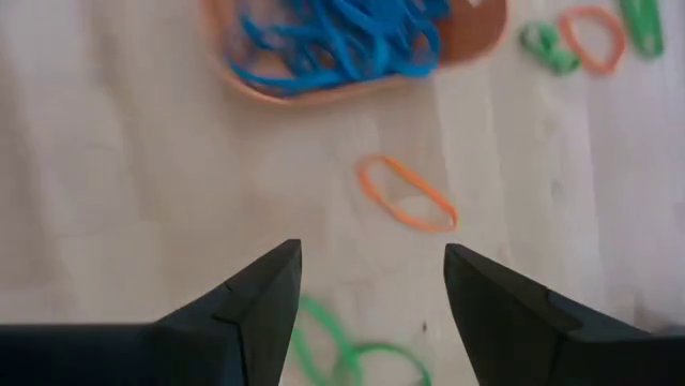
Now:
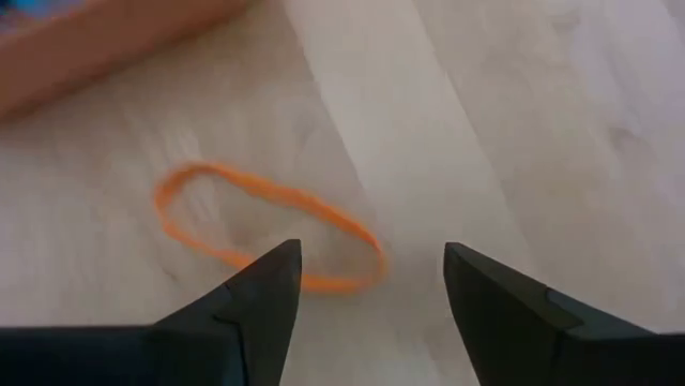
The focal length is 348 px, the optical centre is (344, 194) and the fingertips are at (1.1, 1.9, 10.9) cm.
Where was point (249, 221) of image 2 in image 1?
[397, 189]
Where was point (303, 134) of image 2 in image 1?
[429, 151]
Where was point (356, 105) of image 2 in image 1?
[456, 141]
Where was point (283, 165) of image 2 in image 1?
[416, 163]
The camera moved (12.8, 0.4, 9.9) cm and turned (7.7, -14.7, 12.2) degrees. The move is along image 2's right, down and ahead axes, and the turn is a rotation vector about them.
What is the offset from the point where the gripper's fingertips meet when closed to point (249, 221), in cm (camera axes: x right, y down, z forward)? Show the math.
Match in image 1: (397, 189)
Lens distortion: small
Corrected for the turn = (397, 189) rotated by (-7.7, 14.7, -12.2) degrees = (497, 215)
Shift in x = 497 - 249 = 248 px
Pixels from centre = 497 - 344 = 153 px
Depth = (focal length · move right - pixels from centre · move ahead) / shift = (348 · 12.8 - 153 · 9.9) / 248 = (4454.4 - 1514.7) / 248 = 2939.7 / 248 = 11.9 cm
Right of the camera = (x - centre x) · depth / focal length = (249 - 344) · 11.9 / 348 = -3.2 cm
Down from the camera = (y - centre y) · depth / focal length = (221 - 194) · 11.9 / 348 = 0.9 cm
Offset = (right, down, depth) - fingertips = (-3.2, 0.9, 11.9) - (1.1, 1.9, 10.9) = (-4.3, -1.0, 1.0) cm
Between the fingers? maybe
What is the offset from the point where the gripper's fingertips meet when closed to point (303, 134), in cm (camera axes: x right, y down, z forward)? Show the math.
Match in image 1: (429, 151)
Lens distortion: small
Corrected for the turn = (429, 151) rotated by (-7.7, 14.7, -12.2) degrees = (523, 167)
Shift in x = 523 - 303 = 220 px
Pixels from centre = 523 - 344 = 179 px
Depth = (focal length · move right - pixels from centre · move ahead) / shift = (348 · 12.8 - 179 · 9.9) / 220 = (4454.4 - 1772.1) / 220 = 2682.3 / 220 = 12.2 cm
Right of the camera = (x - centre x) · depth / focal length = (303 - 344) · 12.2 / 348 = -1.4 cm
Down from the camera = (y - centre y) · depth / focal length = (134 - 194) · 12.2 / 348 = -2.1 cm
Offset = (right, down, depth) - fingertips = (-1.4, -2.1, 12.2) - (1.1, 1.9, 10.9) = (-2.5, -4.0, 1.3) cm
Between the fingers? no
